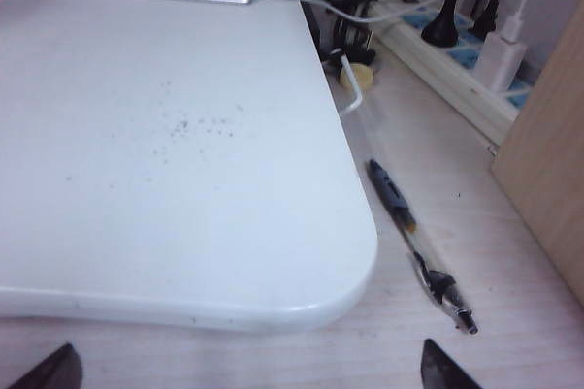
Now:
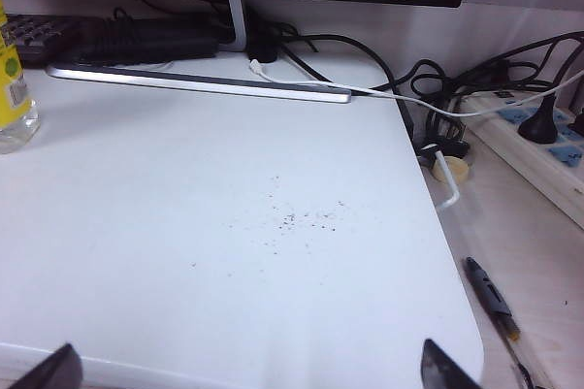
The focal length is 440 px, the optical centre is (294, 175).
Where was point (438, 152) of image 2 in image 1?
[343, 58]
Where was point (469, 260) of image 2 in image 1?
[371, 162]
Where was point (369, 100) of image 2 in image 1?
[271, 1]
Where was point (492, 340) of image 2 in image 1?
[390, 233]
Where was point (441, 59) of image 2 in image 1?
out of view
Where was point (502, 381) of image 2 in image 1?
[399, 269]
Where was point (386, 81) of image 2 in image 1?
out of view
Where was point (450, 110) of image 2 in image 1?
[357, 16]
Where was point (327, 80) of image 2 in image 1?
out of view
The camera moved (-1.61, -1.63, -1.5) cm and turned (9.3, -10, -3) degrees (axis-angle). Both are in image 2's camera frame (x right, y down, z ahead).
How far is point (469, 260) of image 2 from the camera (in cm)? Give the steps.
Same point in image 1: (371, 162)
Lens distortion: small
With the camera's turn undone = (371, 162) rotated by (-9.3, 10, 3) degrees = (453, 241)
Parallax in y = 241 - 260 = -19 px
Pixels from centre = 241 - 175 = 66 px
Depth = (focal length * move down - pixels from centre * move ahead) / parallax = (440 * (-1.63) - 66 * (-1.5)) / (-19) = (-717.2 - (-99)) / (-19) = -618.2 / (-19) = 32.5 cm
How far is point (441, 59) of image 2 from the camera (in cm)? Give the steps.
Same point in image 1: out of view, so can't triangulate
Depth ≈ 56.4 cm
